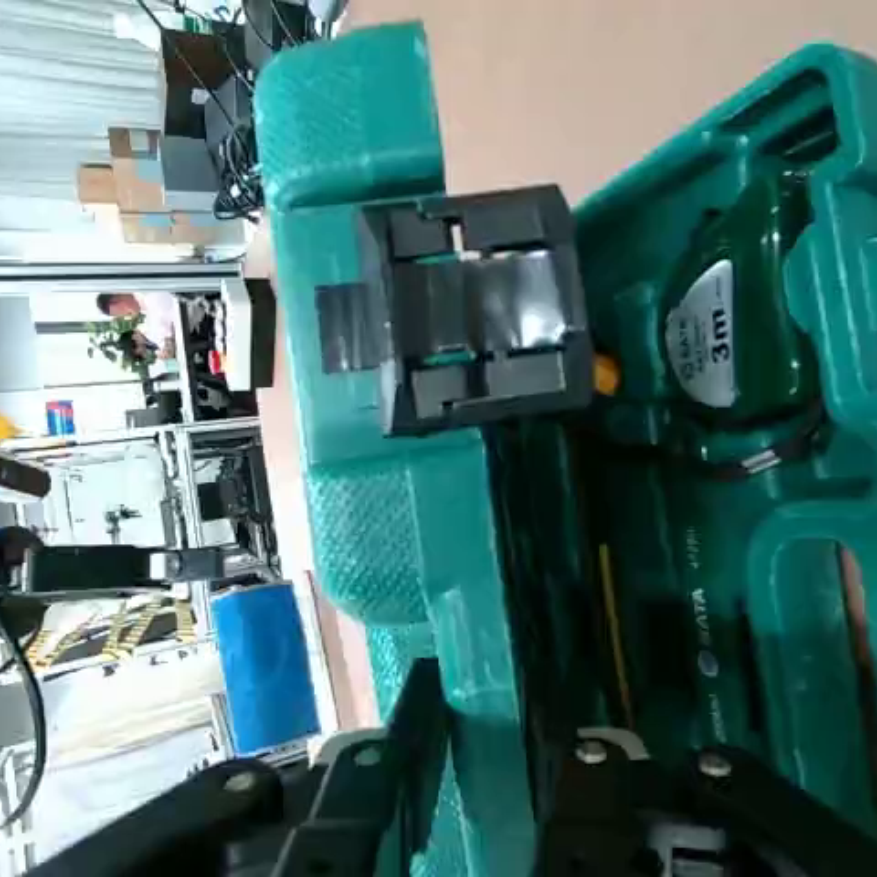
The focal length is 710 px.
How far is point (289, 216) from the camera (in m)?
0.141
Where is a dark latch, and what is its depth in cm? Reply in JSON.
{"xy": [475, 307], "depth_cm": 13.2}
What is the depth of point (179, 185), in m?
1.093
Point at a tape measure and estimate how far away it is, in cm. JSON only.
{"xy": [726, 349], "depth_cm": 20.9}
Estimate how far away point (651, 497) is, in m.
0.257
